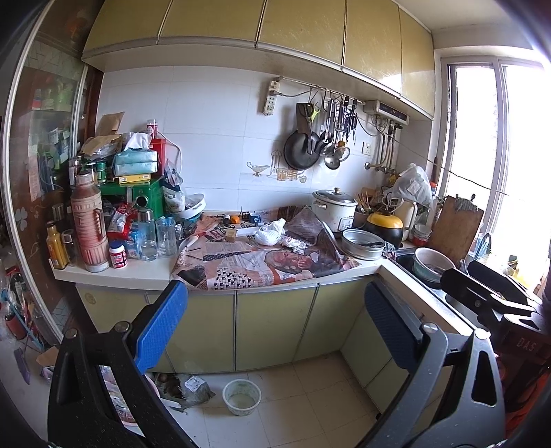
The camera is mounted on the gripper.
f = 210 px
In camera coordinates, the spot at pixel (293, 191) has a depth of 124 centimetres.
The camera sees the spot at pixel (338, 341) at a depth of 108 centimetres.
The distance between the lens and the spot at pixel (327, 86) is 99 centimetres.
The actual distance between the spot at pixel (293, 191) and the spot at pixel (203, 250) is close to 65 centimetres.
